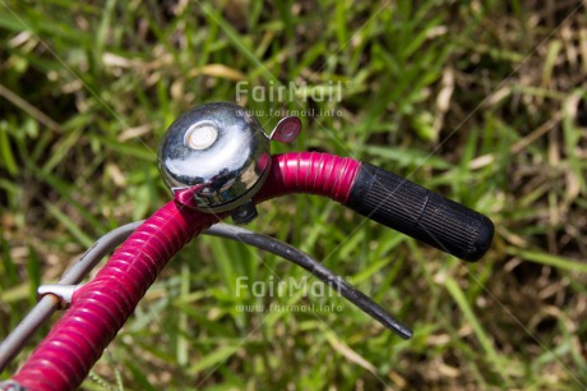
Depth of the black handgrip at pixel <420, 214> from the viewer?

It's 66.6 cm away.

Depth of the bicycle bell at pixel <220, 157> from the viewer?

It's 64.3 cm away.

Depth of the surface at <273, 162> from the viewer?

It's 67.9 cm away.

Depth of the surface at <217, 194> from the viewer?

It's 64.8 cm away.

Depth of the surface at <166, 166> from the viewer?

It's 65.1 cm away.

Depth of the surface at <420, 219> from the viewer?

It's 66.6 cm away.

